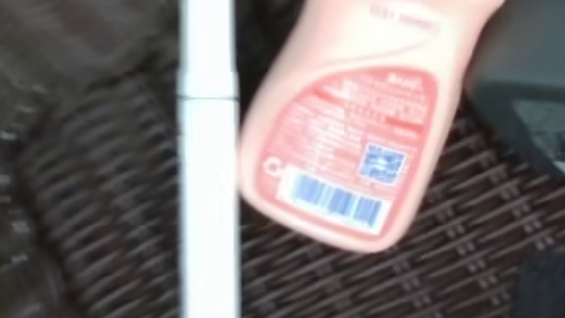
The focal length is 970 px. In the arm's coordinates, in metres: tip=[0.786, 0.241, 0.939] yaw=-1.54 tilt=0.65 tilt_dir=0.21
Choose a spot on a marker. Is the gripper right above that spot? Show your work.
Marker: at (208, 174)
Going straight down, the gripper lands at: (261, 281)
Gap right in the picture: about -0.013 m
Gap up in the picture: about 0.030 m
Picture right, in the arm's axes = (cos(yaw), sin(yaw)) = (cos(-1.54), sin(-1.54)) = (0.031, -1.000)
Picture up, in the arm's axes = (-sin(yaw), cos(yaw)) = (1.000, 0.031)
Move = gap right * picture right + gap up * picture up = -0.013 * (0.031, -1.000) + 0.030 * (1.000, 0.031) = (0.030, 0.014) m
Target = tip + move = (0.786, 0.241) + (0.030, 0.014) = (0.816, 0.255) m
Length of the move = sqrt(0.030^2 + 0.014^2) = 0.033 m
Lined up (within 0.02 m)? 0.033 >= 0.02, so no
